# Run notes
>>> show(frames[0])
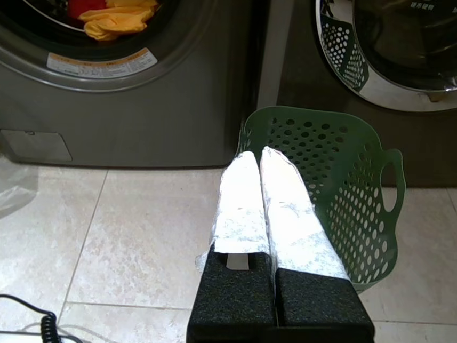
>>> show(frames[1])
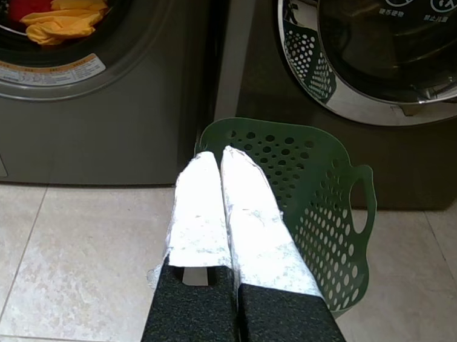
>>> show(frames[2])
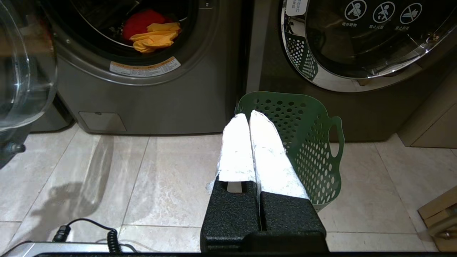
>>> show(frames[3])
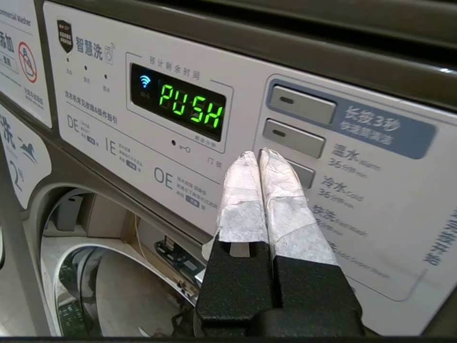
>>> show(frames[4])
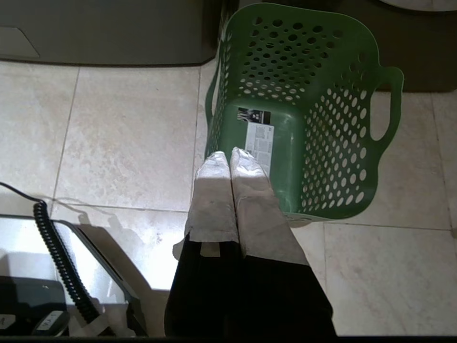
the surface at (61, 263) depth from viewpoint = 0.45 m.
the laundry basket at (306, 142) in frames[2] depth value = 0.84 m.
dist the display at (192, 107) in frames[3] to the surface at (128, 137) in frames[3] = 0.07 m.
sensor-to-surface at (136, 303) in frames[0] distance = 0.80 m.
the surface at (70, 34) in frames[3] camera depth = 0.21 m.
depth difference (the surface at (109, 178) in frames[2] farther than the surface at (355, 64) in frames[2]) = 0.18 m.
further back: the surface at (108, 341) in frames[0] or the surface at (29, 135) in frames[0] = The surface at (29, 135) in frames[0].
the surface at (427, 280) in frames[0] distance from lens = 0.86 m.
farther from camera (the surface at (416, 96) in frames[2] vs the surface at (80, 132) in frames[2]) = The surface at (80, 132) in frames[2].
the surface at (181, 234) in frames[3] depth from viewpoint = 0.21 m.
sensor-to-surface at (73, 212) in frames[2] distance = 0.82 m.
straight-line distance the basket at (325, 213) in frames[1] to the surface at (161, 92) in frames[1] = 0.42 m.
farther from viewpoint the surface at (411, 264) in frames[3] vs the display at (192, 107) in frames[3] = The display at (192, 107) in frames[3].
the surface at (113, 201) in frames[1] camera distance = 1.01 m.
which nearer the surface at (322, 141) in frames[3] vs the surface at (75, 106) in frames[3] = The surface at (322, 141) in frames[3].
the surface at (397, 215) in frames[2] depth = 0.84 m.
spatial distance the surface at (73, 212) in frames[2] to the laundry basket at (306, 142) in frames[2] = 0.88 m.
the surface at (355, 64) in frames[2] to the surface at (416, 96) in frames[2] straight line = 0.29 m.
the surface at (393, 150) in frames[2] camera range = 1.03 m.
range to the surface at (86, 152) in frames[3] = 0.25 m.
